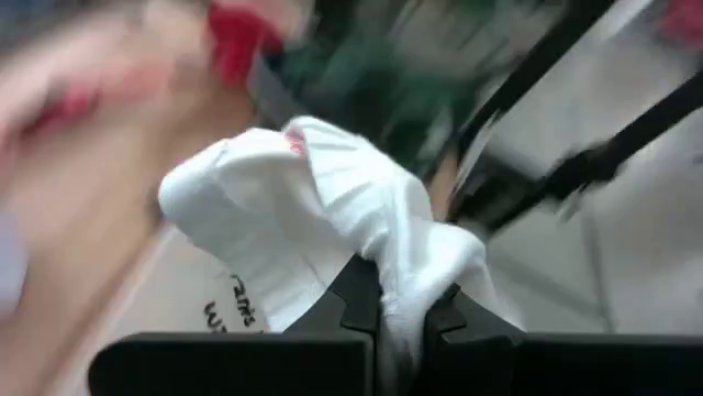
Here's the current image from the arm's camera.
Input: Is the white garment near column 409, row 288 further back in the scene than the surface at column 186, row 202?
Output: no
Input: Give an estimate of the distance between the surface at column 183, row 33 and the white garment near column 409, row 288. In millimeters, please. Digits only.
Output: 827
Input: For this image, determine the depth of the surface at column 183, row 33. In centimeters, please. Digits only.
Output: 72.6
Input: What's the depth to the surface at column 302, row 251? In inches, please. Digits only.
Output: 4.8
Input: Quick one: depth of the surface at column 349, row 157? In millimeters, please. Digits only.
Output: 119
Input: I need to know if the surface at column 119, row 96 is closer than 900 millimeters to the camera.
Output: yes
